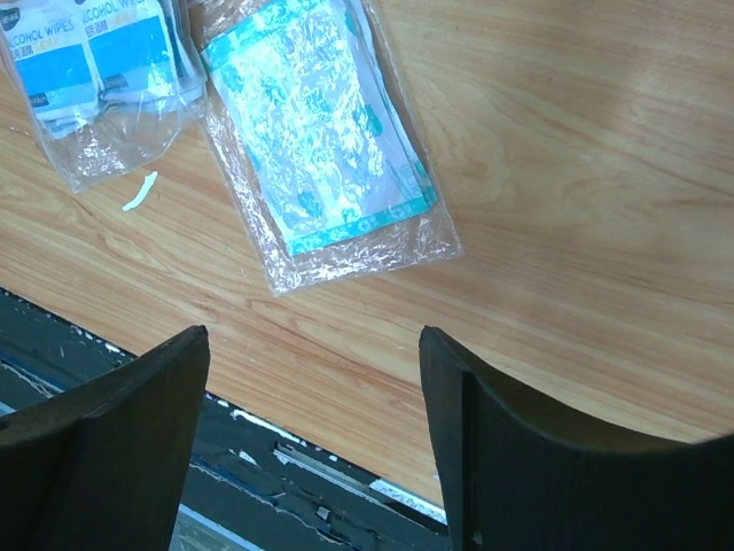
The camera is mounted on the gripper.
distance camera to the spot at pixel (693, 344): 17.8 cm
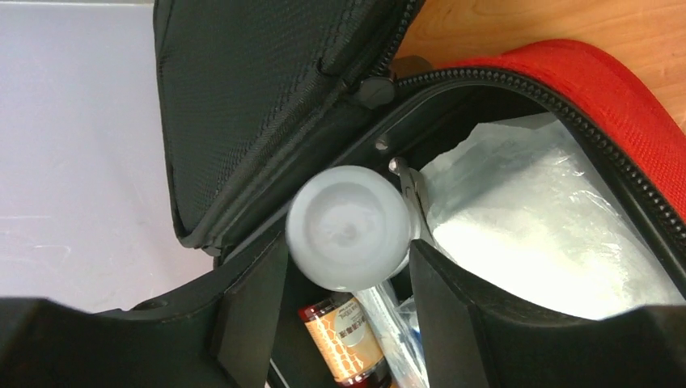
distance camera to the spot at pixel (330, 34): 9.8 cm
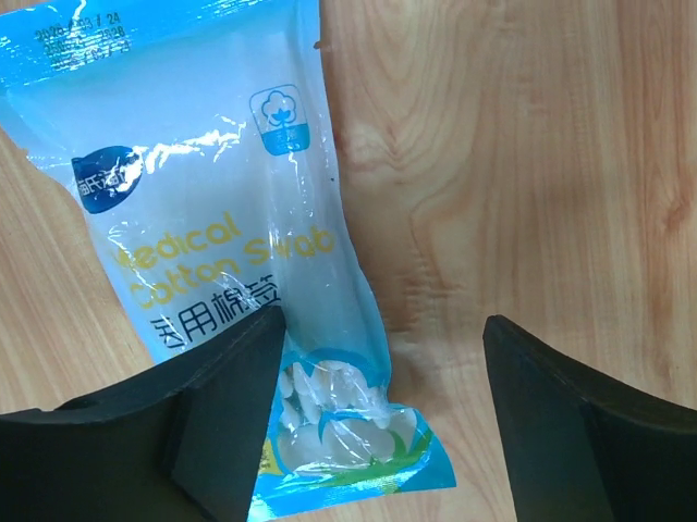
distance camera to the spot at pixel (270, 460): 15.4 cm
